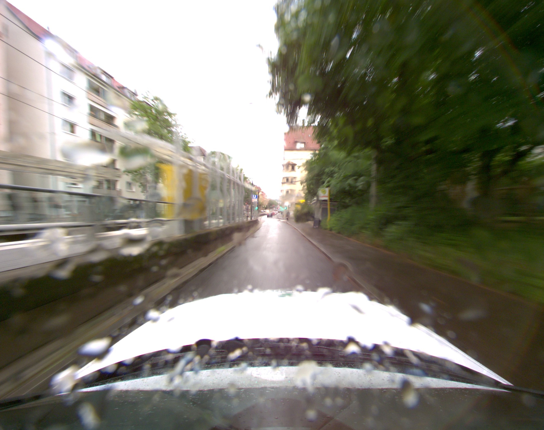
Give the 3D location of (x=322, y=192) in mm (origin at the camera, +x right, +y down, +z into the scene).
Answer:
(3761, -1693, 16277)

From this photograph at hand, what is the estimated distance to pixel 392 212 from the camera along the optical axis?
8851 millimetres

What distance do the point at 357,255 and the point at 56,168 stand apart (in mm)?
15396

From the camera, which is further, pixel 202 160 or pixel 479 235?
pixel 202 160

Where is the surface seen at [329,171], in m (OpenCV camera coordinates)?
(4.33, -3.39, 16.40)

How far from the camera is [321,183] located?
55.9 ft

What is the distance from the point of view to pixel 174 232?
5760mm

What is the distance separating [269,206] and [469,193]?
1521 inches

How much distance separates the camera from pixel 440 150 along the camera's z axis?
7.41 meters

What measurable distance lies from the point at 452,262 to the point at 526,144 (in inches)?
658

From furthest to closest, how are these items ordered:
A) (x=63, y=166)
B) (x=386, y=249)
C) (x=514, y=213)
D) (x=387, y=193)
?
1. (x=63, y=166)
2. (x=387, y=193)
3. (x=386, y=249)
4. (x=514, y=213)

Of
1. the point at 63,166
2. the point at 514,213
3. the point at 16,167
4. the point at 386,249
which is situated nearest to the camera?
the point at 514,213

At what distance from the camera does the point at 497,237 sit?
5033 mm

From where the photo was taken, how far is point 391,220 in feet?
29.5

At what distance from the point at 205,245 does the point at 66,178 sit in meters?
12.2

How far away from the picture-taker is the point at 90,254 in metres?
2.82

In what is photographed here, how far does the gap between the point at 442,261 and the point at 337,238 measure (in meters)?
6.64

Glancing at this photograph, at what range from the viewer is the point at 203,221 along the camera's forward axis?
7650 millimetres

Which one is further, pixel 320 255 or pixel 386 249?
pixel 386 249

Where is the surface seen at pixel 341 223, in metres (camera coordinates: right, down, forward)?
(4.05, 0.59, 12.57)

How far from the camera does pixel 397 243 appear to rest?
7167 millimetres

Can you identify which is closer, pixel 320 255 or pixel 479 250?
pixel 479 250

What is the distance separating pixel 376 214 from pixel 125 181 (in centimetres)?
3318
